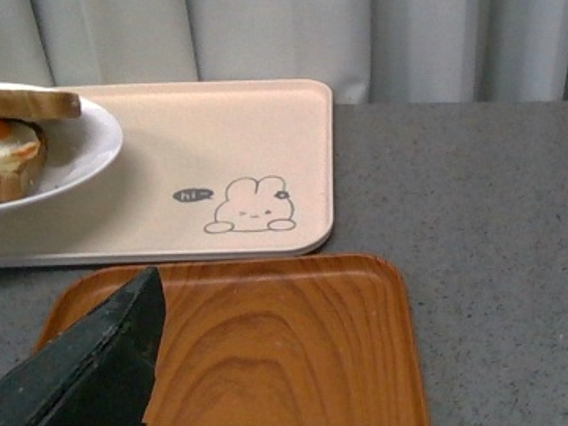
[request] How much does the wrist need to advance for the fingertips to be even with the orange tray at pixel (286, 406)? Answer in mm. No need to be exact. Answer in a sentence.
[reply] Measured along the approach axis, the fingertips are short of the orange tray at pixel (286, 406) by 147 millimeters.
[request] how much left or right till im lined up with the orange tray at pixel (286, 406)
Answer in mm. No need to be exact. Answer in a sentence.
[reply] The sideways correction needed to align the end effector with the orange tray at pixel (286, 406) is 48 millimeters left.
